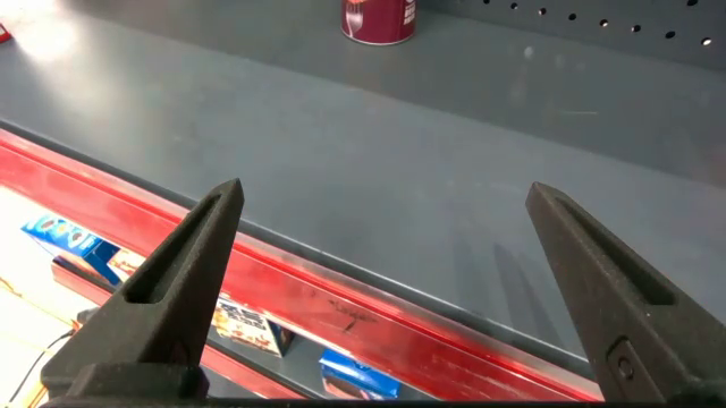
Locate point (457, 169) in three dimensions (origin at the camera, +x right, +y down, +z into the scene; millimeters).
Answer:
(65, -23, 246)

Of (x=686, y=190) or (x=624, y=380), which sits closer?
(x=624, y=380)

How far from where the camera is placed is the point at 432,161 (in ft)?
0.819

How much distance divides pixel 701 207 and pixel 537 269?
118mm

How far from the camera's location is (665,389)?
0.066m

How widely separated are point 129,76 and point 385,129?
0.694 ft

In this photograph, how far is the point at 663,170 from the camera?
0.795ft

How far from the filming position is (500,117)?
0.894ft

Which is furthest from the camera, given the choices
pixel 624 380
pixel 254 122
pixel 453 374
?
pixel 254 122

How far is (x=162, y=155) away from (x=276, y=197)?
8.6cm

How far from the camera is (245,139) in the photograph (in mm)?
258

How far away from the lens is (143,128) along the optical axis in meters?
0.262

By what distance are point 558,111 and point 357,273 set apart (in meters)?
0.199

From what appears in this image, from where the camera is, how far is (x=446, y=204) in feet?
0.755

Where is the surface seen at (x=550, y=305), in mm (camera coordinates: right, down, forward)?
(100, 53, 192)

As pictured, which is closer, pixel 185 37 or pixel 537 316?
pixel 537 316

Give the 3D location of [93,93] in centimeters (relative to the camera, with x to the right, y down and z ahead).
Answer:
(-20.6, -8.6, 28.6)

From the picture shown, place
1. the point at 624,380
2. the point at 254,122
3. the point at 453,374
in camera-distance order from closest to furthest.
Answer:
1. the point at 624,380
2. the point at 453,374
3. the point at 254,122

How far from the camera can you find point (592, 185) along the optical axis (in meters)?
0.236

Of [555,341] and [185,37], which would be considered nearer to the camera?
[555,341]

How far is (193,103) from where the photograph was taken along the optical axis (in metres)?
0.279

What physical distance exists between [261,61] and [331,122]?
0.317ft

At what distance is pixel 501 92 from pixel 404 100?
0.254 ft
